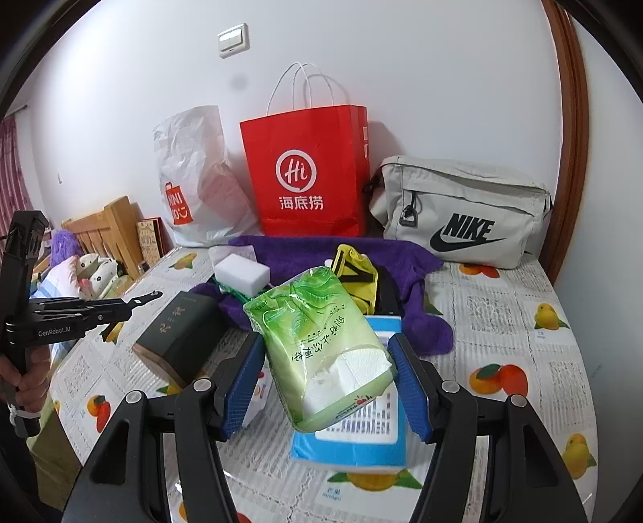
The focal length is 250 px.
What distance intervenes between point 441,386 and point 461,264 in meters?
0.415

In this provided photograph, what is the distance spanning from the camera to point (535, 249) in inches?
18.90

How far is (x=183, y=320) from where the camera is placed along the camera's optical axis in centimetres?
27.3

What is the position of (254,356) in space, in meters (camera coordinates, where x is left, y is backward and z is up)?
(0.032, -0.101, -0.036)

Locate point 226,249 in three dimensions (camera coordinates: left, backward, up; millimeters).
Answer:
(189, -440, 46)

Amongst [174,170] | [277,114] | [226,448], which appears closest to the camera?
[226,448]

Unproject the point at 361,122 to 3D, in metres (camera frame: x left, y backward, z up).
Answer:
(-0.067, -0.408, 0.288)

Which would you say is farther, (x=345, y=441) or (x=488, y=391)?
(x=488, y=391)

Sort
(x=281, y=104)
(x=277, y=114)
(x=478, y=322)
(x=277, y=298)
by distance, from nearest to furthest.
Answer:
(x=277, y=298) → (x=478, y=322) → (x=277, y=114) → (x=281, y=104)

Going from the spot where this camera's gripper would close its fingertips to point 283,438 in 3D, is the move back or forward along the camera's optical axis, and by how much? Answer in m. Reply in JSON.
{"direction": "forward", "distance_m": 0.081}

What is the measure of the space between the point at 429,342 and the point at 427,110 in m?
0.453

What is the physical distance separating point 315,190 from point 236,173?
0.966ft

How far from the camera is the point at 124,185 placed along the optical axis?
756 mm

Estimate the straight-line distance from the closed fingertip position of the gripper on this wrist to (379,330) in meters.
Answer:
0.127

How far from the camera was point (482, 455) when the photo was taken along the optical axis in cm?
15.9

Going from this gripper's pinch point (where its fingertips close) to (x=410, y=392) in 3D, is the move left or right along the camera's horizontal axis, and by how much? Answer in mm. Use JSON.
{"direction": "right", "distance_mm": 30}

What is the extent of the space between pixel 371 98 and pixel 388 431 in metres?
0.561

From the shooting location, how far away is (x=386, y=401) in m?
0.181

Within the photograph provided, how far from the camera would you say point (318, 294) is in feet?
0.421

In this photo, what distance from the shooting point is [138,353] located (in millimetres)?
235

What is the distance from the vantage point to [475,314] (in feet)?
1.046

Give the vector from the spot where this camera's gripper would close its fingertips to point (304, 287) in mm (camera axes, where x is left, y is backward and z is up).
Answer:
(13, -4, 29)

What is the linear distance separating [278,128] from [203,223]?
258 millimetres

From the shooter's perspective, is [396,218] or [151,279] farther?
[151,279]

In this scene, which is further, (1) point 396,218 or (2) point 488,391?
(1) point 396,218

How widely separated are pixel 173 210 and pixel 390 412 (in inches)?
22.65

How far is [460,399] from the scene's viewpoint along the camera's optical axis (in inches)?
2.52
